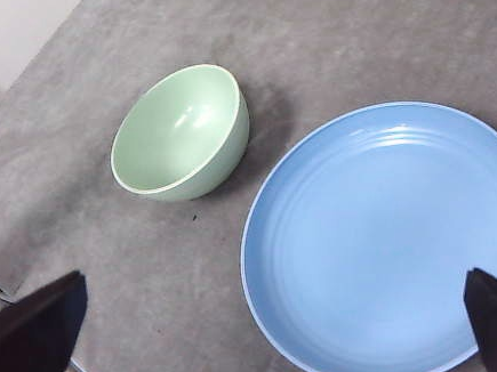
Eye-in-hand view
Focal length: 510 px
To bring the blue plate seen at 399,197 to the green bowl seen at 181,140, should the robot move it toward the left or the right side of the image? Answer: left
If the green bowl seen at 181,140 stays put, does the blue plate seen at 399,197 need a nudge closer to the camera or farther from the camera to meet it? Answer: farther
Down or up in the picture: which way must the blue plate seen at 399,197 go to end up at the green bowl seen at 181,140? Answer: up
